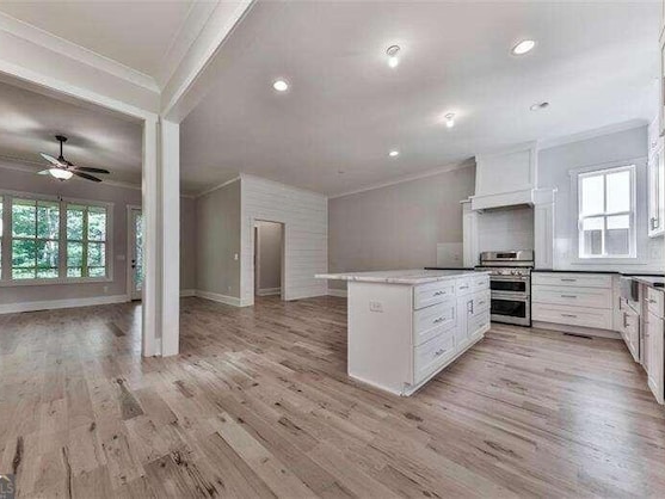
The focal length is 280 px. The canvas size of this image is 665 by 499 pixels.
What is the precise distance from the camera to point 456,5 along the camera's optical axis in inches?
78.4

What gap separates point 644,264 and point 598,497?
13.3ft

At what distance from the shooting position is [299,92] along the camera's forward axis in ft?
9.69

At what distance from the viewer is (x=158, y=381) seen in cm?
231

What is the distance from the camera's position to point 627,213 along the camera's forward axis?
3991mm

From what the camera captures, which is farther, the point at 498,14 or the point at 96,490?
the point at 498,14

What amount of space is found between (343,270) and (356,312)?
5.00 meters

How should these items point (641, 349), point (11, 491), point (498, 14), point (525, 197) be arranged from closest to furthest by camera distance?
point (11, 491)
point (498, 14)
point (641, 349)
point (525, 197)

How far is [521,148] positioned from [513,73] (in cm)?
219

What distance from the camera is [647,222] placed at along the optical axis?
382 centimetres

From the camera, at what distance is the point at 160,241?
2929 mm

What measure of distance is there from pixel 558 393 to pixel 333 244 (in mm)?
5951

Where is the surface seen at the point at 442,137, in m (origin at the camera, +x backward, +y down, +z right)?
(-4.26, -1.68, 1.63)

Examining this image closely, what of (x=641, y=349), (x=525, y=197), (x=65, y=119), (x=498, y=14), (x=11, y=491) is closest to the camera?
(x=11, y=491)

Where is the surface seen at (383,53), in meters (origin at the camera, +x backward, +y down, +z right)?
(-2.42, -1.69, 0.43)

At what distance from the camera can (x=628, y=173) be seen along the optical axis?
158 inches

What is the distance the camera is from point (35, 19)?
2.03m

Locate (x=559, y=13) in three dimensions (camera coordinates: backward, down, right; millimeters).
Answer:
(-2113, -1733, 1655)

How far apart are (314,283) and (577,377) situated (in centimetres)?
557

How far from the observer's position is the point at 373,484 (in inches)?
50.8

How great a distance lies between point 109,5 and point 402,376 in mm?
3482

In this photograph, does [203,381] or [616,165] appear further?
[616,165]

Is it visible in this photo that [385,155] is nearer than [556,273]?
No
